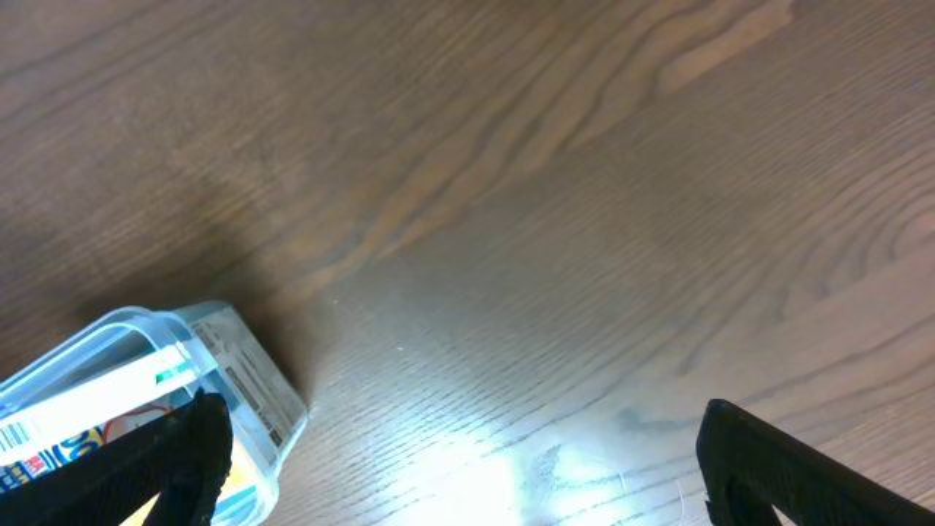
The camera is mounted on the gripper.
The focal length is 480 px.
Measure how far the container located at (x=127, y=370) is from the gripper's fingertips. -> Around 242 millimetres, I'd say.
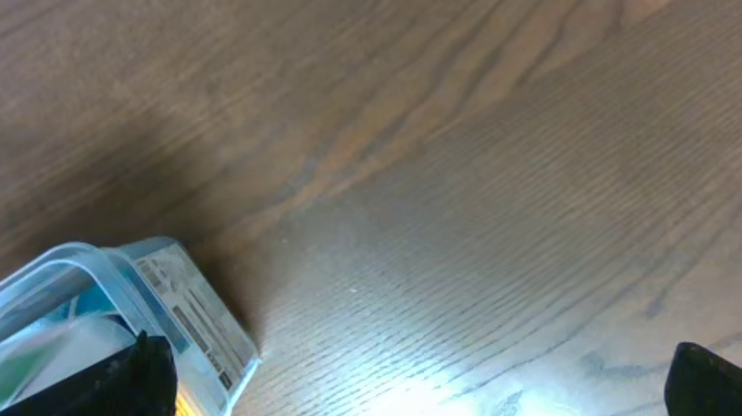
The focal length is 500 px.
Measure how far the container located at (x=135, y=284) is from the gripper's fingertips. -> Around 229 millimetres, I'd say.
